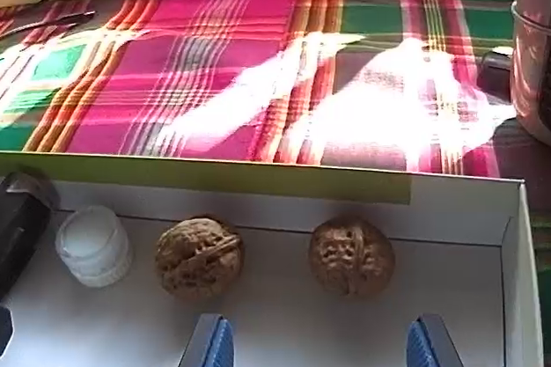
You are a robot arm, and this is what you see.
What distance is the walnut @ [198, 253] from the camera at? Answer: 17 cm.
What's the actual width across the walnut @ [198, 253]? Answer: 3 cm.
